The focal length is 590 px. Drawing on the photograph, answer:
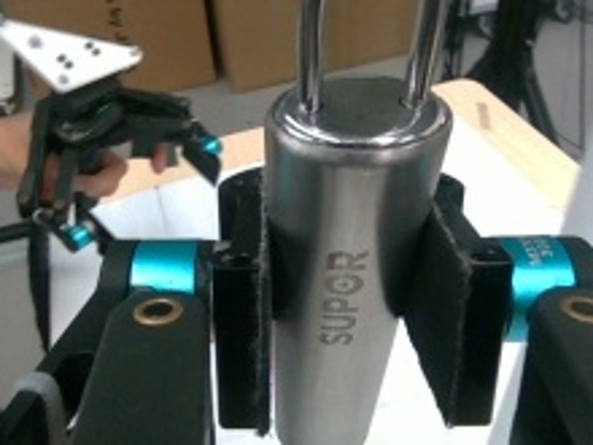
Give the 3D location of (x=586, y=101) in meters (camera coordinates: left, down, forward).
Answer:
(-0.956, -0.403, 1.948)

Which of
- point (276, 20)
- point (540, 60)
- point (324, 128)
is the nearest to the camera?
point (324, 128)

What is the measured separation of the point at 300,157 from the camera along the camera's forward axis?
81mm

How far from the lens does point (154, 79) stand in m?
2.06

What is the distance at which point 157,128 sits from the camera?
16.81 inches

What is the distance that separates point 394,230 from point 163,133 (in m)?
0.37

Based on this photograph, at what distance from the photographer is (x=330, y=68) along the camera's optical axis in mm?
2216

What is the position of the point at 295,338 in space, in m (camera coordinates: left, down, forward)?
(0.000, 0.021, 0.108)

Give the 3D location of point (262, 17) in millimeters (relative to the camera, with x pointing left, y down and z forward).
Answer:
(117, -708, 1985)

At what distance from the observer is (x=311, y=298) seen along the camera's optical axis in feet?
0.32

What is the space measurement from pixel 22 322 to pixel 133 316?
1487 mm

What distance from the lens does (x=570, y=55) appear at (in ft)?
7.15

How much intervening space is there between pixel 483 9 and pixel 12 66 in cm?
179.2

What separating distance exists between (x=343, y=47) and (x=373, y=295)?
2.21 meters

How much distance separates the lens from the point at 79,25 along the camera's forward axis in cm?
185.1

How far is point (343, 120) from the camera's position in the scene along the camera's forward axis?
0.272 feet

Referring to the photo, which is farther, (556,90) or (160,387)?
(556,90)

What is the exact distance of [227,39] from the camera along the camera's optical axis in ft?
6.48

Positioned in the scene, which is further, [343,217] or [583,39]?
[583,39]

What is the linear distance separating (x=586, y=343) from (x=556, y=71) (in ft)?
7.53

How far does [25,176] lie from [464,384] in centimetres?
36.0

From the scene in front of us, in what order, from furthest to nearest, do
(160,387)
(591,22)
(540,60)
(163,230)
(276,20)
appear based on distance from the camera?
(591,22) > (540,60) > (276,20) > (163,230) > (160,387)

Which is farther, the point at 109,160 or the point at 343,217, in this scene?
the point at 109,160
